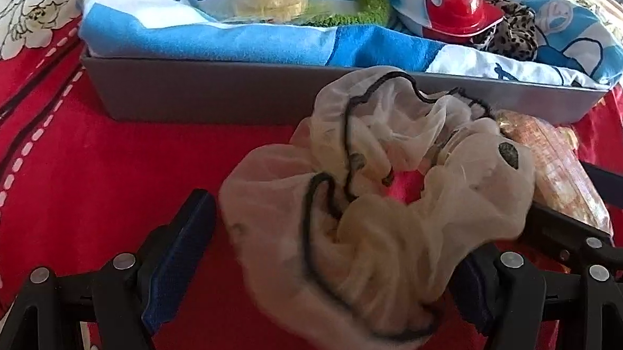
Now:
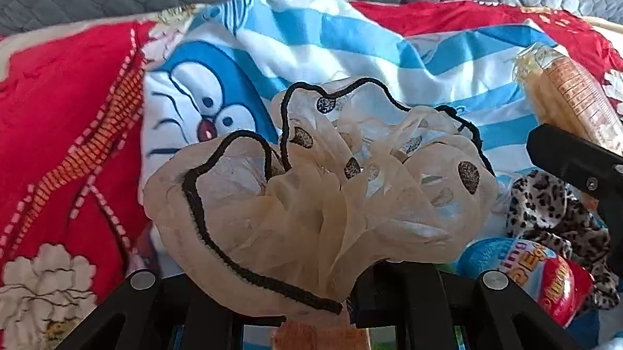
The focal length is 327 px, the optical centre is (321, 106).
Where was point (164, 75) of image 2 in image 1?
out of view
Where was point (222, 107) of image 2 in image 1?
out of view
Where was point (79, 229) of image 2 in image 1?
out of view
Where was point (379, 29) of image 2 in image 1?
out of view
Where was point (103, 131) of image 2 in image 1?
out of view
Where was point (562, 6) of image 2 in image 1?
out of view
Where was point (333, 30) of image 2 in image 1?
out of view
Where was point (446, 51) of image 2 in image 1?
out of view
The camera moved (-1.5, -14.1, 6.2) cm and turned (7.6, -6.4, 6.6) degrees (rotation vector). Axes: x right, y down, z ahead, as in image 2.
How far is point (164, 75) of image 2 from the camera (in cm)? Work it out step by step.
In image 1: out of view, so can't triangulate
Depth by eye ≈ 16.4 cm
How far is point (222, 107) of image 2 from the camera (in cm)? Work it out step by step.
In image 1: out of view, so can't triangulate
Depth by eye ≈ 18.4 cm
